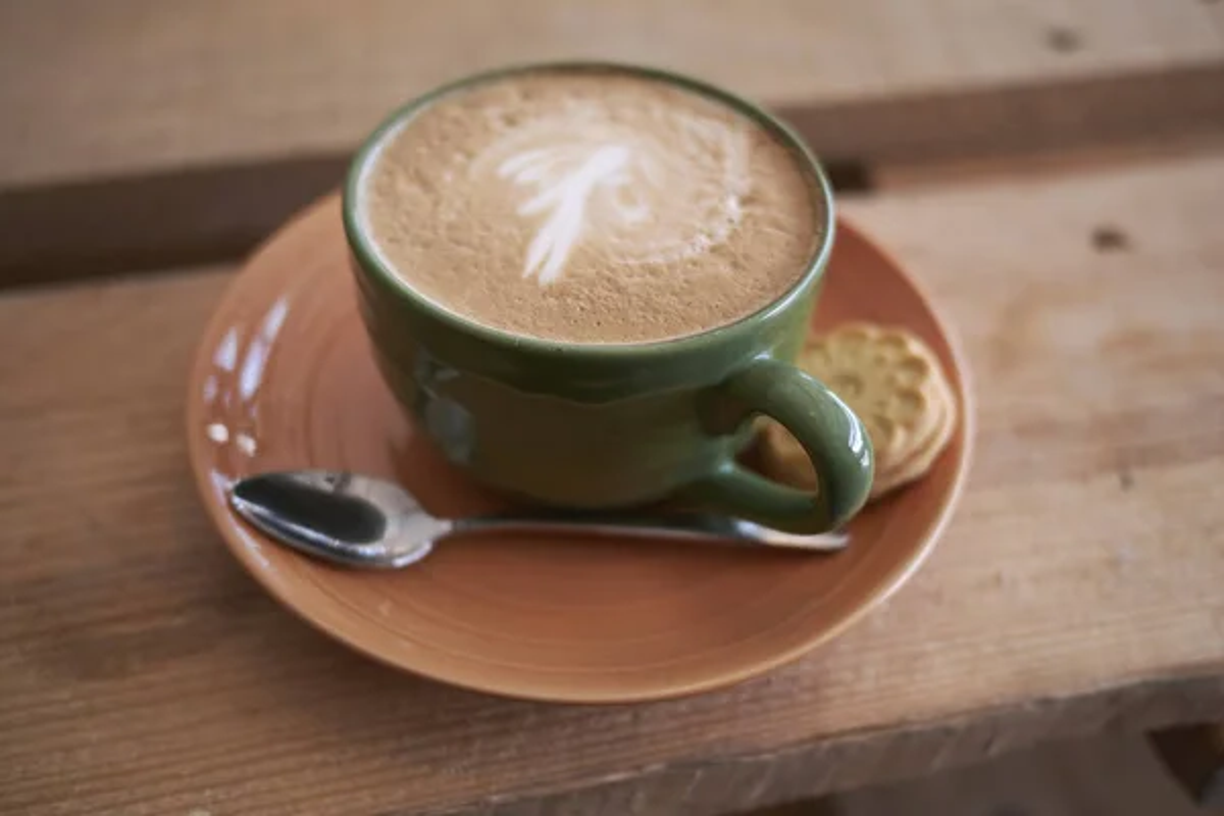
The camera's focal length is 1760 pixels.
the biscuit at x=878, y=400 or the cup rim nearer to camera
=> The cup rim.
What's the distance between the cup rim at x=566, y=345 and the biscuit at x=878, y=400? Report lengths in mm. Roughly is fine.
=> Around 81 mm.
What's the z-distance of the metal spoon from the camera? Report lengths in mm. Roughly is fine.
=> Around 347 mm.
